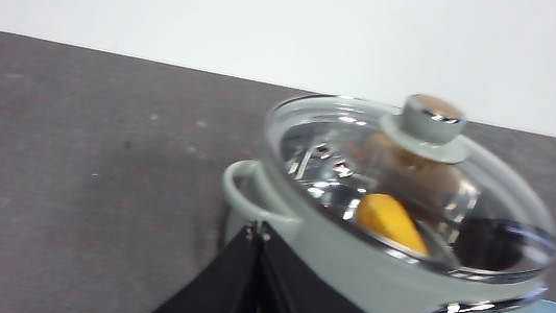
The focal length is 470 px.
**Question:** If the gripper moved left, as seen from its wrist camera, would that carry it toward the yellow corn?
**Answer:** no

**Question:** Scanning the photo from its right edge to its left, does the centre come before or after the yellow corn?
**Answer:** after

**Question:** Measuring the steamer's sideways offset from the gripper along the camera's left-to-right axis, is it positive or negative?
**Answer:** positive

